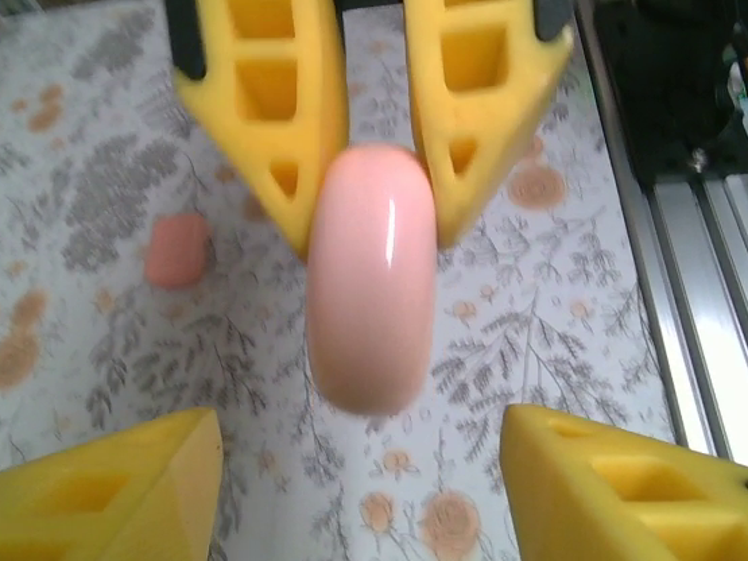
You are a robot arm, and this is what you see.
Question: How long would the charging case at (371,275) be if I held it up to a ruler?
Options: 4.4 cm | 2.8 cm
Answer: 4.4 cm

Question: From the camera's point of view, which is nearer: the aluminium rail at (710,305) or the charging case at (371,275)?
Options: the charging case | the aluminium rail
Answer: the charging case

Question: i wonder if the charging case at (371,275) is wider than 4.4 cm
Options: Yes | No
Answer: No

